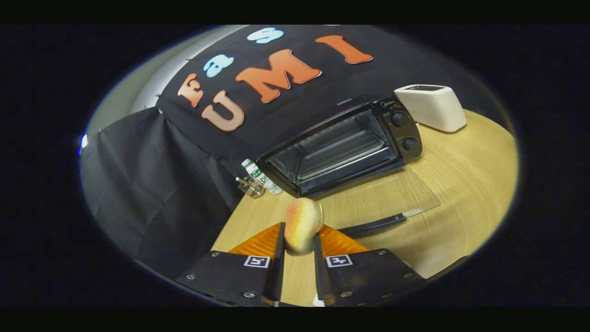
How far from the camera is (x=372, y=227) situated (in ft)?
0.738

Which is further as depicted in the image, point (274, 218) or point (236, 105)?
point (236, 105)

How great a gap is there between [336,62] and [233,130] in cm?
71.5

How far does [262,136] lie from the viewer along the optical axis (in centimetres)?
82.1

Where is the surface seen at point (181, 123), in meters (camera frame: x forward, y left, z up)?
(0.836, 0.905, 0.425)

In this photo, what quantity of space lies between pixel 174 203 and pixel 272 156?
833 mm

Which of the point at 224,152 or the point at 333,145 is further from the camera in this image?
the point at 224,152

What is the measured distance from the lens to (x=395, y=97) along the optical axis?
0.672ft

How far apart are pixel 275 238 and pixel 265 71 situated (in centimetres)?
77.8

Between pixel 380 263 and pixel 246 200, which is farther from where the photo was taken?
pixel 246 200

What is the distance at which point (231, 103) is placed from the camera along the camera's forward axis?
705mm

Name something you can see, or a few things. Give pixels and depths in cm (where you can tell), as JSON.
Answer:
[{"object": "wire rack", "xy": [339, 150]}, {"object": "white toaster", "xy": [433, 107]}, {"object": "bun", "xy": [303, 225], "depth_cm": 12.1}, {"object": "small bottle", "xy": [260, 177], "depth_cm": 54.8}, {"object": "counter", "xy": [465, 184]}]

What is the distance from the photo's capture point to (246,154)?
937 mm

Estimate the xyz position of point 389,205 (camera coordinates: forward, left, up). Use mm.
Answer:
(250, -175, -74)

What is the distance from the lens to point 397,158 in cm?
28.5

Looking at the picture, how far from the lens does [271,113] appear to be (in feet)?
2.355

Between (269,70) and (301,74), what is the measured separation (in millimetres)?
158

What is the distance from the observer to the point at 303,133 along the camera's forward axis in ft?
1.023
